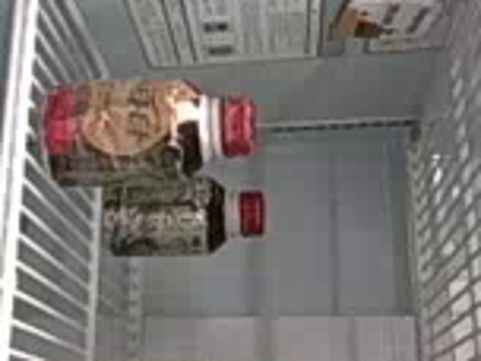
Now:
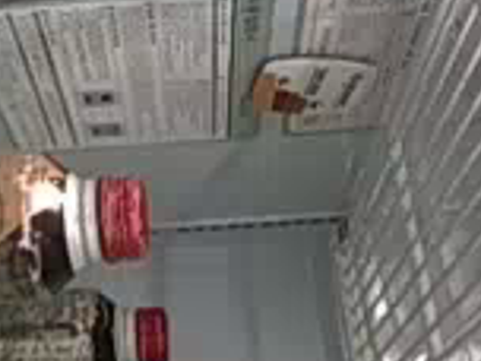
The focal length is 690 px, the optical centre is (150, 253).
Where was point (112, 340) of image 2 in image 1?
[222, 214]
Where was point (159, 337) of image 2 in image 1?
[257, 213]
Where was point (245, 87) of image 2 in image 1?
[333, 18]
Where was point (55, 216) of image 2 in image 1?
[193, 125]
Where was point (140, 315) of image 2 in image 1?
[243, 196]
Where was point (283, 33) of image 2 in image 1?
out of view
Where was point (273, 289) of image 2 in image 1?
[352, 181]
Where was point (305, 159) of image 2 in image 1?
[383, 73]
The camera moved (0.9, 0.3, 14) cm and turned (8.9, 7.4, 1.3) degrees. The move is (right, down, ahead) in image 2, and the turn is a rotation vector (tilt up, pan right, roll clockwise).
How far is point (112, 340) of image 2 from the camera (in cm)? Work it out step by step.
Same point in image 1: (222, 214)
Lens distortion: small
Corrected for the turn = (222, 214) rotated by (-8.9, -7.4, -1.3) degrees = (133, 321)
Shift in x = 133 - 112 = 21 px
Pixels from centre = 133 - 150 = -17 px
Depth = (focal length * move right - pixels from centre * move ahead) / shift = (690 * 0.9 - (-17) * 14) / 21 = (621 - (-238)) / 21 = 859 / 21 = 40.9 cm
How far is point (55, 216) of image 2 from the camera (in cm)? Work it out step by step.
Same point in image 1: (193, 125)
Lens distortion: small
Corrected for the turn = (193, 125) rotated by (-8.9, -7.4, -1.3) degrees = (102, 234)
Shift in x = 102 - 55 = 47 px
Pixels from centre = 102 - 150 = -48 px
Depth = (focal length * move right - pixels from centre * move ahead) / shift = (690 * 0.9 - (-48) * 14) / 47 = (621 - (-672)) / 47 = 1293 / 47 = 27.5 cm
